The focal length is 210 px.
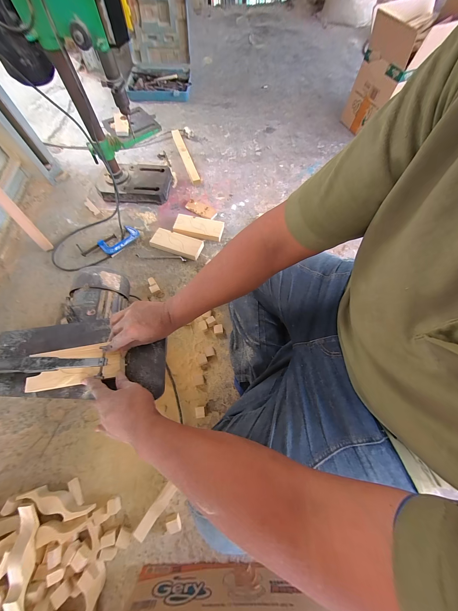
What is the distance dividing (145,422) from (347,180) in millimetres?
389

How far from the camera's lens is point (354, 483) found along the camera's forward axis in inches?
7.95

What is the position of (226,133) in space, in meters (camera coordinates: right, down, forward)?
(-0.016, -0.824, 1.039)

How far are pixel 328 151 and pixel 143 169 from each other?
2.613 feet

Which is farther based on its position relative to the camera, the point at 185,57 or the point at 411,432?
the point at 185,57

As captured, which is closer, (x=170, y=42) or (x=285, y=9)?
(x=170, y=42)

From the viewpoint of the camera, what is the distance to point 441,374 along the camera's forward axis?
19.2cm

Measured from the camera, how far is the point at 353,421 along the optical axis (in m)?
0.314

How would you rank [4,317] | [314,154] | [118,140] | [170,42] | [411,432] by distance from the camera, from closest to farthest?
1. [411,432]
2. [4,317]
3. [118,140]
4. [314,154]
5. [170,42]

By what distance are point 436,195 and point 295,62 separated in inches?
65.24

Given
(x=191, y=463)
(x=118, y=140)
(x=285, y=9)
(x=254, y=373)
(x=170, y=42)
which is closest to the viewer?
(x=191, y=463)

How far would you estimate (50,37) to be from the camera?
1.692ft

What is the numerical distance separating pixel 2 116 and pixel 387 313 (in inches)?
47.57

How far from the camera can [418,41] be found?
2.449 ft

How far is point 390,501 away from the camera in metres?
0.172

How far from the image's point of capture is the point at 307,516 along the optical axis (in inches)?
7.34

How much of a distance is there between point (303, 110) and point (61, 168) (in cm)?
116.6

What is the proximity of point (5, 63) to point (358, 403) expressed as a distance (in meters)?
1.112

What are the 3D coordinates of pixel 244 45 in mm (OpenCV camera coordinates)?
(87, -1544, 1301)

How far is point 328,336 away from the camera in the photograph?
0.377m

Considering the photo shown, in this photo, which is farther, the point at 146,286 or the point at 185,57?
the point at 185,57

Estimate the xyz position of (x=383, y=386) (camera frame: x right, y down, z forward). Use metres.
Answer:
(0.182, 0.098, 0.253)

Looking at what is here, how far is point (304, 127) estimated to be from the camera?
3.346ft
